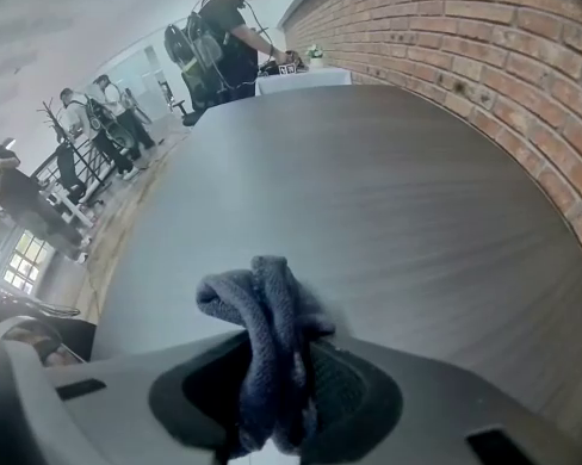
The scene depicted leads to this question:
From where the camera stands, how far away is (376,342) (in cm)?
11.4

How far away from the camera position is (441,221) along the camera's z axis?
6.85 inches

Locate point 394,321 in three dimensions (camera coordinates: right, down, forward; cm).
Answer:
(8.1, 6.8, 12.2)

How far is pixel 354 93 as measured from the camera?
50.8 centimetres

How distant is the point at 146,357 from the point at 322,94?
28.73 inches

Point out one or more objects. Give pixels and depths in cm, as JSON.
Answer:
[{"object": "cloth", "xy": [265, 301], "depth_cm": 9.2}]

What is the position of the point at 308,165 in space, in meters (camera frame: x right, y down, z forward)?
(0.026, -0.097, 0.254)

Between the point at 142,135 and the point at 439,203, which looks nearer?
the point at 439,203

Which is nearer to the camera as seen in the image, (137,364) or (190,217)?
(137,364)

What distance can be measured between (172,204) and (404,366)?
0.335 m

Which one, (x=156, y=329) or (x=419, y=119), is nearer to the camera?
(x=156, y=329)

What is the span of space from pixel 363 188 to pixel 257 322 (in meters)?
0.194

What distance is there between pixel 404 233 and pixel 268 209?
0.487 ft

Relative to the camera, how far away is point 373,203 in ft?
0.647

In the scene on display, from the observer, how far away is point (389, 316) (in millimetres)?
125

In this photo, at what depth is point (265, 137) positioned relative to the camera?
1.089ft

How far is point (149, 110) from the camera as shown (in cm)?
284.0

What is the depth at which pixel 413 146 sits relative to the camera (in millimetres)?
272
